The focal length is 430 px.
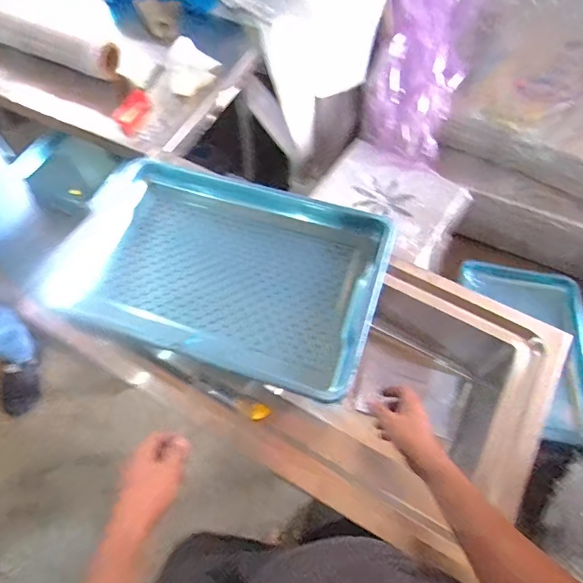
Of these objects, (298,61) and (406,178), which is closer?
(298,61)

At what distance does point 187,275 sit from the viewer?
0.888 m

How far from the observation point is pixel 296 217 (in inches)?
36.59

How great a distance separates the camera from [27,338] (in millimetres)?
1471

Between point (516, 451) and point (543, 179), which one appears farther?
point (543, 179)

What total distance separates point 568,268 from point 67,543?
2.086 metres

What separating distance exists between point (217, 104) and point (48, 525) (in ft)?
4.557

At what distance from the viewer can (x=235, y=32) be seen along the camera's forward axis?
1.318m

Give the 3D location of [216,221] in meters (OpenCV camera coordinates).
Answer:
(-0.166, -0.154, 0.951)

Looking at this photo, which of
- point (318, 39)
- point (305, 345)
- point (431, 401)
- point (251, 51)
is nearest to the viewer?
point (305, 345)

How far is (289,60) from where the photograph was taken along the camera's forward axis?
123.0 centimetres

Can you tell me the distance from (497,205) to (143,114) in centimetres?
125.9

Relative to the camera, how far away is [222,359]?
30.60 inches

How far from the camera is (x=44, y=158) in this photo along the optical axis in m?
1.728

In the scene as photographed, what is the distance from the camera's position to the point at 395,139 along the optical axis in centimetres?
143.2

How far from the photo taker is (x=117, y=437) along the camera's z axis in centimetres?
147.9

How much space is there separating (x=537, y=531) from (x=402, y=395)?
726 mm

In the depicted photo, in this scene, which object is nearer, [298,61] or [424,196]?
[298,61]

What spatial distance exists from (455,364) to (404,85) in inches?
35.33

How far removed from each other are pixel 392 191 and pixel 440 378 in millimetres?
639

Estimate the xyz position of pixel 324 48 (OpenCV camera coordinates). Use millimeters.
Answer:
(86, -636, 1126)

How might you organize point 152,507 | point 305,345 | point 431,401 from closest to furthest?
point 152,507
point 305,345
point 431,401

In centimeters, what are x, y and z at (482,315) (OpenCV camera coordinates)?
(37.8, 4.7, 85.4)
